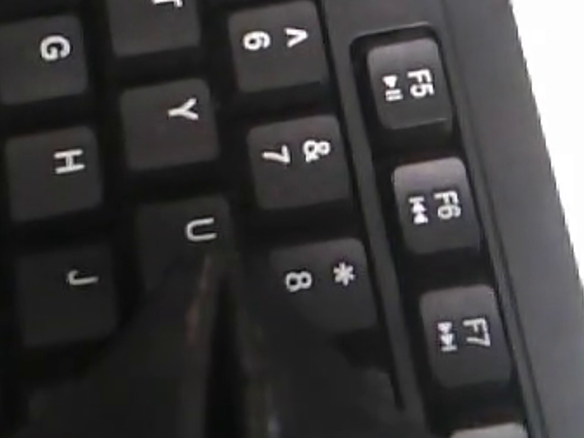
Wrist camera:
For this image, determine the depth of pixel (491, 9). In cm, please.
I'd estimate 13.8 cm.
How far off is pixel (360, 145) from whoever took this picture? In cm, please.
Estimated at 13.4 cm.
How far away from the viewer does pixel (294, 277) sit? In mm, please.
About 129 mm.
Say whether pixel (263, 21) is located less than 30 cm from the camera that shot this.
yes
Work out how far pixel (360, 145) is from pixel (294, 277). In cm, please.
They're about 2.3 cm apart.
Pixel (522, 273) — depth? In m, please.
It's roughly 0.133 m from the lens.
